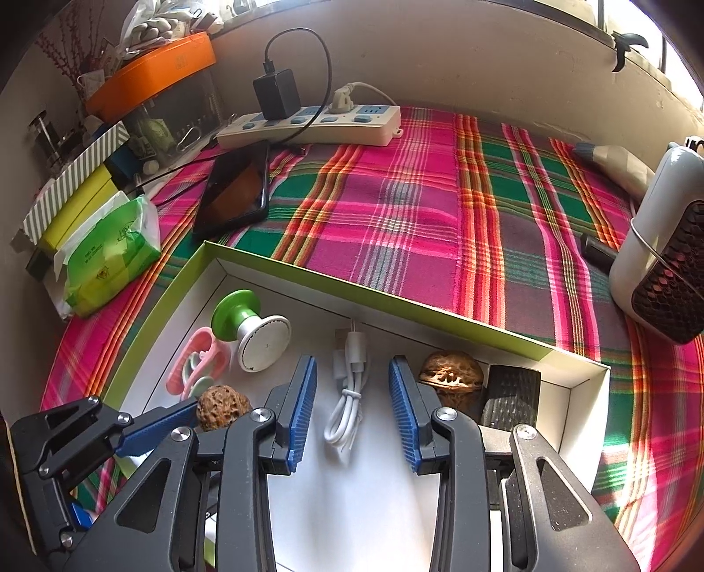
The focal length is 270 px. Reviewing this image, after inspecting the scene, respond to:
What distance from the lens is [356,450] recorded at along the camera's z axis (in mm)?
114

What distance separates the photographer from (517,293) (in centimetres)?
14.7

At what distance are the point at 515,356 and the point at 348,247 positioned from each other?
124mm

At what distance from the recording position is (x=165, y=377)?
143 millimetres

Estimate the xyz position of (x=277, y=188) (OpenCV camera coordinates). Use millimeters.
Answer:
(-69, -102, 236)

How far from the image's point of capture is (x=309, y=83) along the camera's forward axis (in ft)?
1.145

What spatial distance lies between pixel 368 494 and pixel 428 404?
2.35 inches

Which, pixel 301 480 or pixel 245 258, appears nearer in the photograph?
pixel 301 480

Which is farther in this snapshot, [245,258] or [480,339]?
[245,258]

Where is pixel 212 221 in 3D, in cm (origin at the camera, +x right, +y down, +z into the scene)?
(-12.2, -6.5, 21.1)

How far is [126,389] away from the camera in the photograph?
0.116 m

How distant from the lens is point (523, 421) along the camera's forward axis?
8.9 centimetres

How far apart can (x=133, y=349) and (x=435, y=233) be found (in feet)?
0.696

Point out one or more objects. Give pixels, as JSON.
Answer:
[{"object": "coiled white cable", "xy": [348, 396]}]

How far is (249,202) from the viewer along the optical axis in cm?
21.7

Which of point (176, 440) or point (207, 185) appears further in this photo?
point (207, 185)

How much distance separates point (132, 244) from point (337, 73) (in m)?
0.385

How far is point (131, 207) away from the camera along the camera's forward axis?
0.188m
